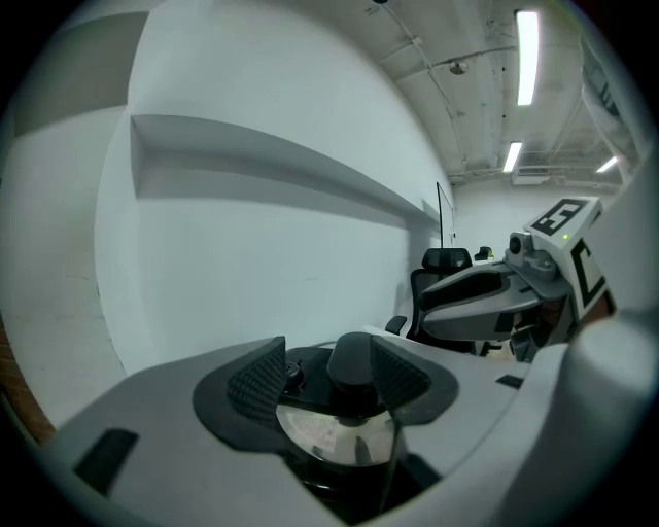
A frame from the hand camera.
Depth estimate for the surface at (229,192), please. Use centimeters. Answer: It's 41.1 cm away.
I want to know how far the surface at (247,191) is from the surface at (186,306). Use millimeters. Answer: It comes to 393 mm.
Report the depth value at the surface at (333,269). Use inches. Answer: 28.7 in.
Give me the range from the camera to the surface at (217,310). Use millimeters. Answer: Somewhere near 392 mm.
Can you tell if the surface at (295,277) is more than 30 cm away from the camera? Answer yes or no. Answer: yes
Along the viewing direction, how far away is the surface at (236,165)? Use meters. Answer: The depth is 0.414 m.
